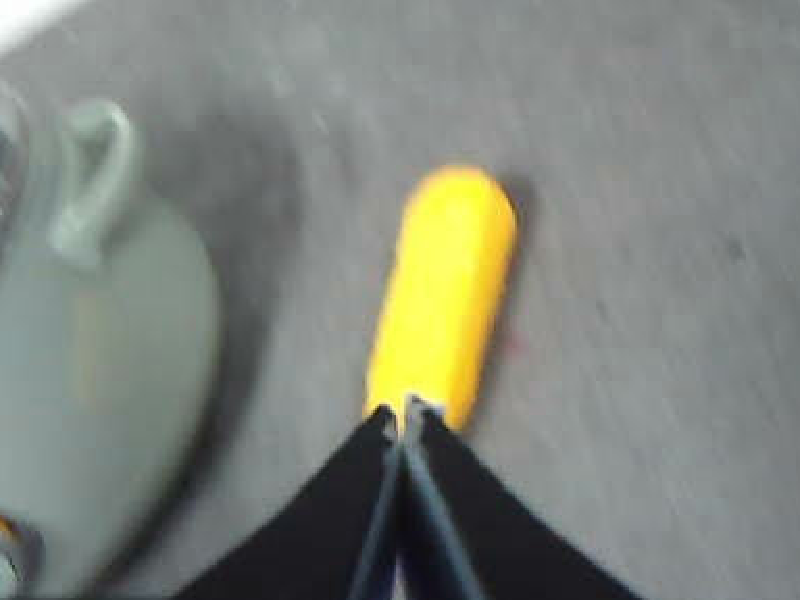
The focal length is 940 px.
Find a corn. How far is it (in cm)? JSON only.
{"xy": [442, 286], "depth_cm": 35.5}
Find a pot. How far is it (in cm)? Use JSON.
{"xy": [44, 353], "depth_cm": 33.7}
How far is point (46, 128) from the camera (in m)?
0.379
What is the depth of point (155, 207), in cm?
42.4
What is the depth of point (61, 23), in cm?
75.7
